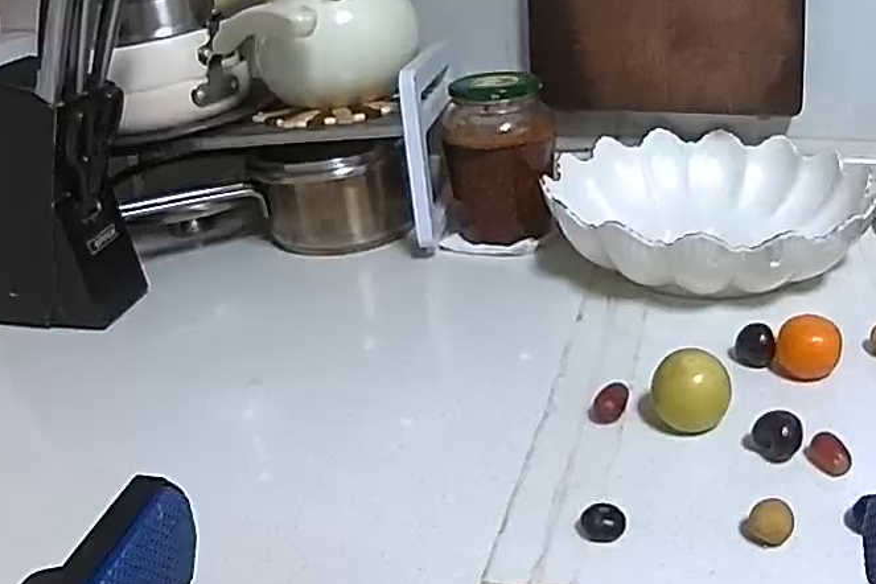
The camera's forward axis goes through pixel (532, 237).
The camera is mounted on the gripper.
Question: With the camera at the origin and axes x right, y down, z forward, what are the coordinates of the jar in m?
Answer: -0.025, -0.064, 0.701

